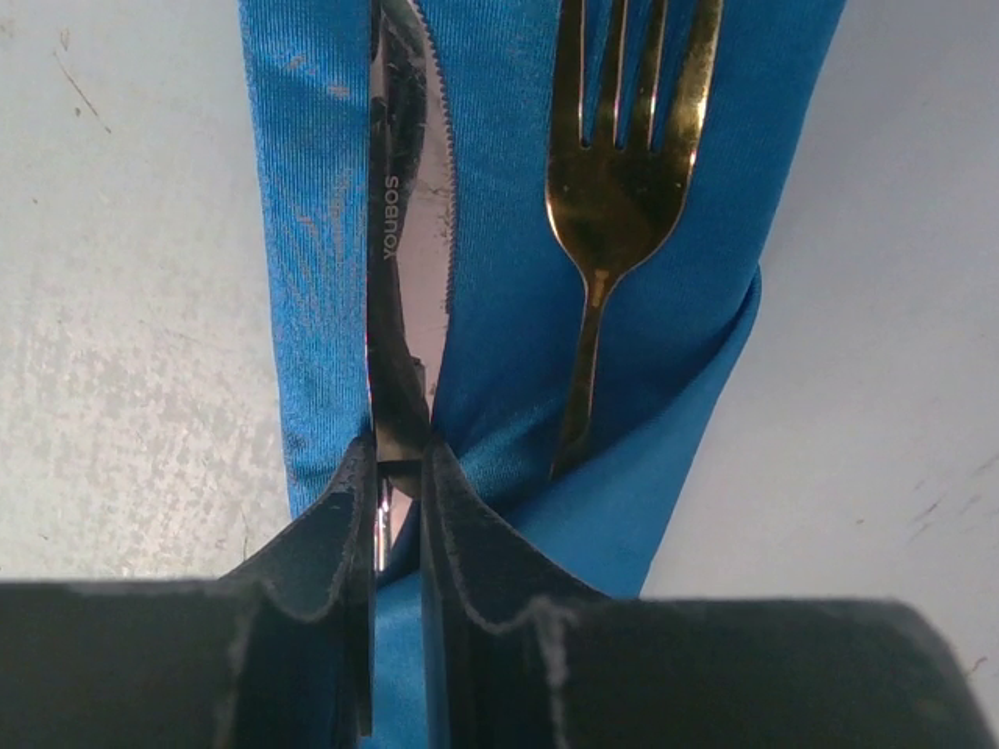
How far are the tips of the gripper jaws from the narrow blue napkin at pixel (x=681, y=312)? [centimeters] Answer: 6.5
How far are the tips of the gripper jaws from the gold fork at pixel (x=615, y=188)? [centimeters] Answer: 7.0
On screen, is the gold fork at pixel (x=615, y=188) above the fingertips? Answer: yes
